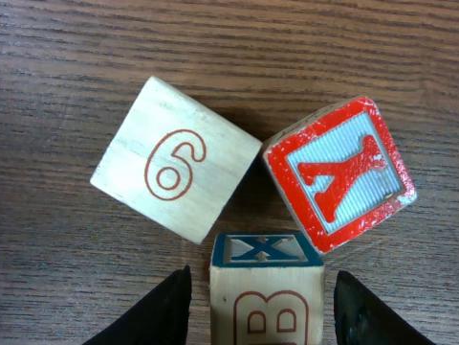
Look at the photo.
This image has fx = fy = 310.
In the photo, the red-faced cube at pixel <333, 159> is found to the right of the gripper.
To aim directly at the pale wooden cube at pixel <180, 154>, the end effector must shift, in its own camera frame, up.
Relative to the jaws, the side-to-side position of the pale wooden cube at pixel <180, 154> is nineteen millimetres to the left.
